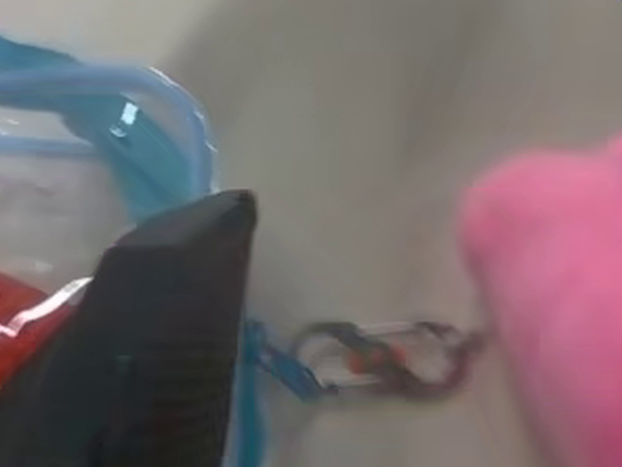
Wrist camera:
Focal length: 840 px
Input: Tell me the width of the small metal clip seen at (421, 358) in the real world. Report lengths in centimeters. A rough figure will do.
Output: 1
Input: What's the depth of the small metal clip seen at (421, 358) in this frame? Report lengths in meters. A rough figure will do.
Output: 0.14
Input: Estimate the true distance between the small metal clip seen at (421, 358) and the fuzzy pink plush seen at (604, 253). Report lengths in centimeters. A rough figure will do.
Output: 5
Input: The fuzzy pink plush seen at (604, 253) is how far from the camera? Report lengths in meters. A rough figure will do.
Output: 0.11
